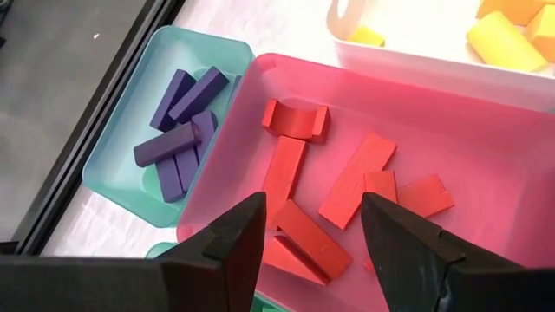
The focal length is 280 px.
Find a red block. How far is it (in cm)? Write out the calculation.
Pixel: (368, 160)
Edges: (329, 221), (383, 138)
Size in pixels = √((383 - 329)² + (221 - 138)²) = 99 px
Actual size ≈ 9.0 cm
Distance = focal length · actual size / size in pixels = 280 · 9.0 / 99 = 25.5 cm
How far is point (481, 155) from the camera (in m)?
0.25
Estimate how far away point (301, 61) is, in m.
0.24
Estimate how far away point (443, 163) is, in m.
0.25
